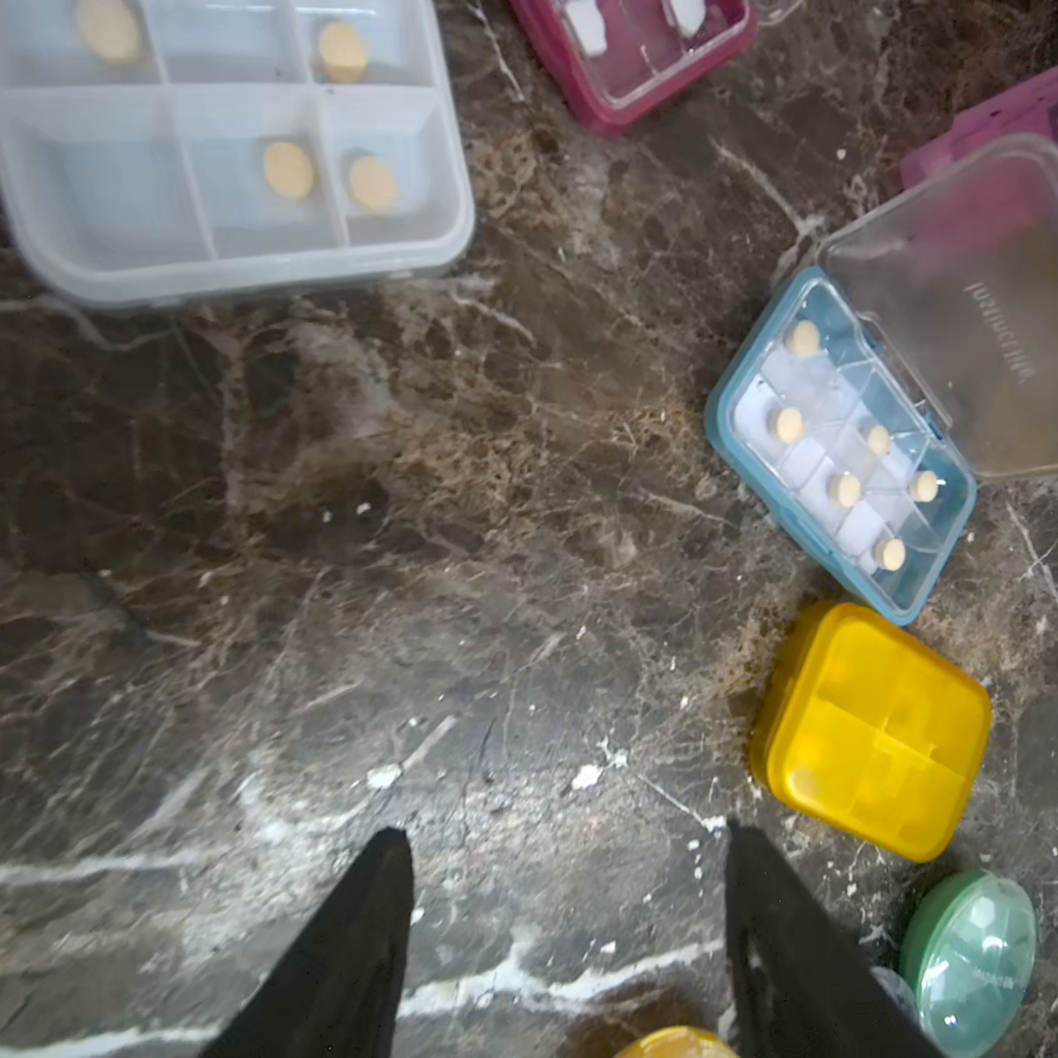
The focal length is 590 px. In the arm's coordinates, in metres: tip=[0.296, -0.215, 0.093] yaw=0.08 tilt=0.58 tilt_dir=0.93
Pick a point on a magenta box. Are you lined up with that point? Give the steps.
Magenta box: pixel (616, 85)
Going straight down, the gripper lands at: (450, 706)
Gap right in the picture ≈ 0.047 m
Gap up in the picture ≈ 0.166 m
Picture right, in the arm's axes = (cos(yaw), sin(yaw)) = (cos(0.08), sin(0.08)) = (0.997, 0.080)
Picture up, in the arm's axes = (-sin(yaw), cos(yaw)) = (-0.080, 0.997)
Move = gap right · picture right + gap up · picture up = 0.047 · (0.997, 0.080) + 0.166 · (-0.080, 0.997) = (0.034, 0.169) m
Target = tip + move = (0.296, -0.215) + (0.034, 0.169) = (0.330, -0.046) m
Distance to move = √(0.034² + 0.169²) = 0.172 m
Lined up (within 0.02 m)? 0.172 ≥ 0.02, so no
